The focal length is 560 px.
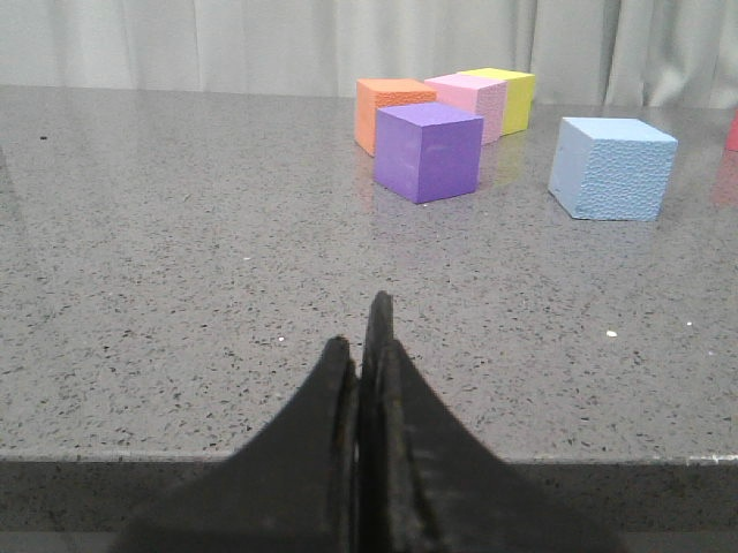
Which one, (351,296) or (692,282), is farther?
(692,282)

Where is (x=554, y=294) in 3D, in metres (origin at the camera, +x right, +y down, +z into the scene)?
(0.100, 0.024, 0.308)

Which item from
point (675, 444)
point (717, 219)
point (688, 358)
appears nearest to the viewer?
point (675, 444)

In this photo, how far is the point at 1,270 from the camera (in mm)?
312

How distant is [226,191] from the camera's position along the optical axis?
1.422ft

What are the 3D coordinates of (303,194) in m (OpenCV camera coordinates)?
(-0.051, -0.044, 0.434)

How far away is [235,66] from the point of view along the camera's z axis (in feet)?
2.469

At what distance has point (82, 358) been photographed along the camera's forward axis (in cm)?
24.5

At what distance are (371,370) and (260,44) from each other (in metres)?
0.705

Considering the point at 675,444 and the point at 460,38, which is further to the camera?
the point at 460,38

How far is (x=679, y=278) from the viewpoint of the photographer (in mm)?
332

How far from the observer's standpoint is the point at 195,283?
305 mm

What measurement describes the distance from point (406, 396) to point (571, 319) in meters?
0.217

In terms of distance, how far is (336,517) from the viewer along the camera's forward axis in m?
0.061

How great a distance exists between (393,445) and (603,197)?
36.5 cm

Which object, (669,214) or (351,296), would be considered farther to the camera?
(669,214)

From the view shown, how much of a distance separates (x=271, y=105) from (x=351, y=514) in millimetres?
687

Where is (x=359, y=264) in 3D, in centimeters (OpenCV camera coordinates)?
(-0.6, 0.8, 33.2)

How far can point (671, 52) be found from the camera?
0.765 metres

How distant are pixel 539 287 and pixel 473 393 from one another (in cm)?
10.5

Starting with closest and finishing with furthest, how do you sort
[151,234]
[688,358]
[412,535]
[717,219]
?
[412,535] < [688,358] < [151,234] < [717,219]

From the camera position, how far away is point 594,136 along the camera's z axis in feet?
1.255

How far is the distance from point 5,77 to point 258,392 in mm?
744
